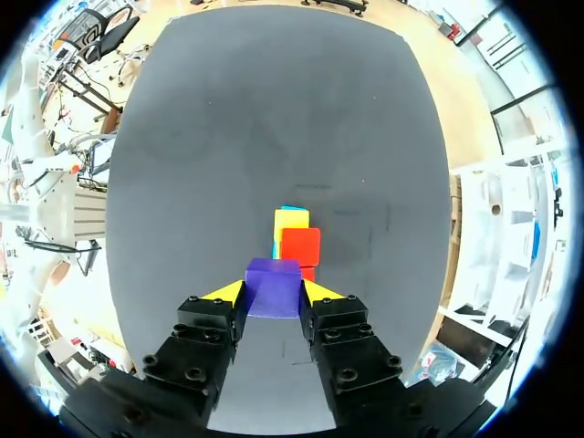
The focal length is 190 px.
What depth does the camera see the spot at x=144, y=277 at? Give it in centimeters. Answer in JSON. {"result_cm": 25.1}
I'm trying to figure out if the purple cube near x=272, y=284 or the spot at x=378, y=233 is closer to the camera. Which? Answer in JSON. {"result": "purple cube near x=272, y=284"}
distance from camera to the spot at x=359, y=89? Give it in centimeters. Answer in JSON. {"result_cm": 27.1}
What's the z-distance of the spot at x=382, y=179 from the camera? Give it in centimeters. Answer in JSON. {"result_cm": 27.0}
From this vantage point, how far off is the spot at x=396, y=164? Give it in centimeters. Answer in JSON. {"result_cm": 27.1}
